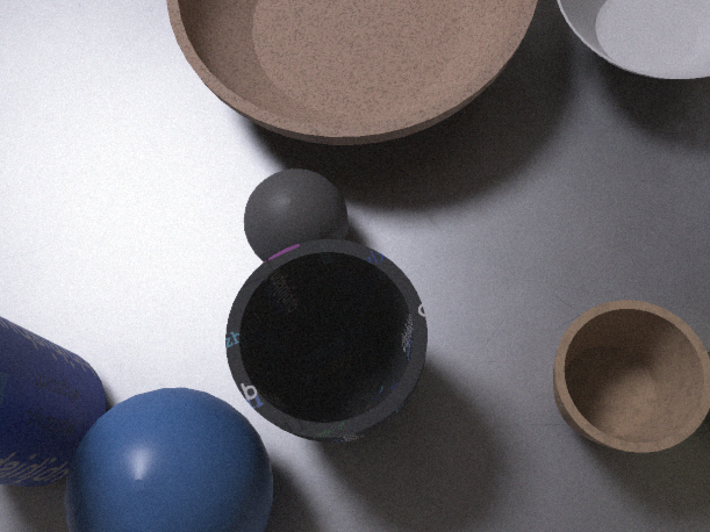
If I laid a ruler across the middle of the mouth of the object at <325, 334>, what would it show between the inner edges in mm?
53
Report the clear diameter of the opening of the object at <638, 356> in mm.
43
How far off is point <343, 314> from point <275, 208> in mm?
47
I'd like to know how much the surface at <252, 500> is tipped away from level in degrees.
64
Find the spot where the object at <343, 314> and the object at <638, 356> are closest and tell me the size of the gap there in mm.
42
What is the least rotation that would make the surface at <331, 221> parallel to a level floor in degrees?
54
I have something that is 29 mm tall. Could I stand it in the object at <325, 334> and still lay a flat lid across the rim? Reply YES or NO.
YES.
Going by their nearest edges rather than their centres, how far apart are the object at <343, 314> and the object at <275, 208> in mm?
11
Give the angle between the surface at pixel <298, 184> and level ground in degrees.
24
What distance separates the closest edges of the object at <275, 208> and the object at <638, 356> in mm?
86
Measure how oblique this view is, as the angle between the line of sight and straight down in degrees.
19
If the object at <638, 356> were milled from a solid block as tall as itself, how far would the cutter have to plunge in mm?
32
